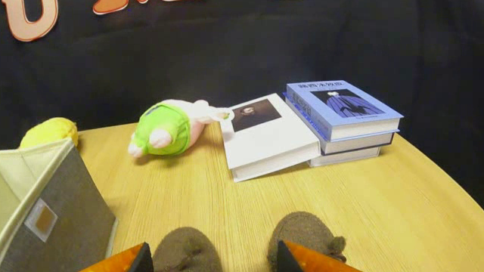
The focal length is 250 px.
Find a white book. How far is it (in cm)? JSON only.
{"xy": [271, 143], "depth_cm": 42.5}
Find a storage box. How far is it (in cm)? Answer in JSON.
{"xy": [20, 224], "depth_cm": 15.2}
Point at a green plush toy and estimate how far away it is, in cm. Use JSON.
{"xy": [167, 131], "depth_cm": 44.1}
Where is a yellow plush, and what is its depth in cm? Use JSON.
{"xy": [57, 129], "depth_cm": 51.3}
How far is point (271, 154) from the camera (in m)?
0.397
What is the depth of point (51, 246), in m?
0.183
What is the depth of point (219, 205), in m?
0.371
